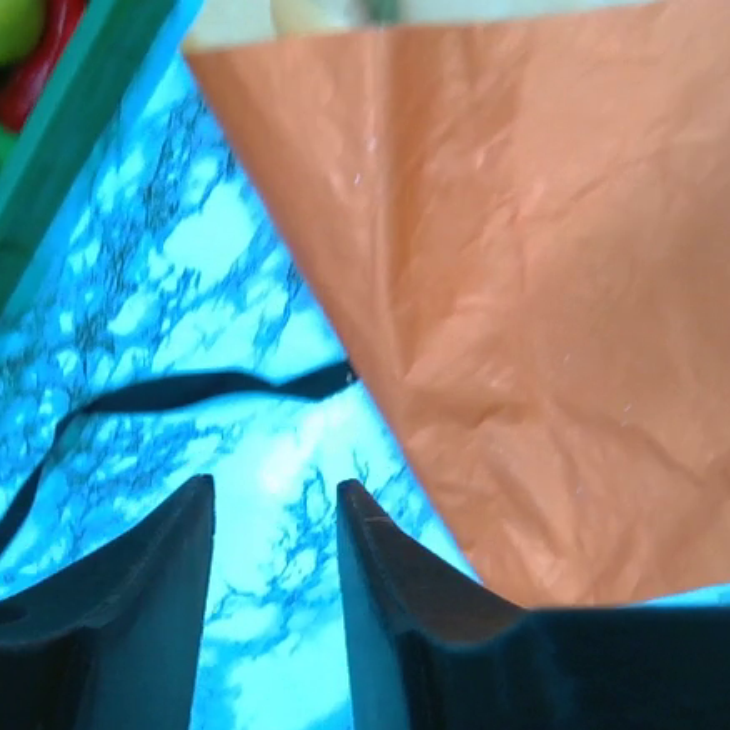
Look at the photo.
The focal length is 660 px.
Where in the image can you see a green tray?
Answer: column 15, row 252
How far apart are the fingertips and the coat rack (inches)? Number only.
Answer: Coat rack not visible.
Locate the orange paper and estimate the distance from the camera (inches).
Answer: column 564, row 300, 11.7 inches
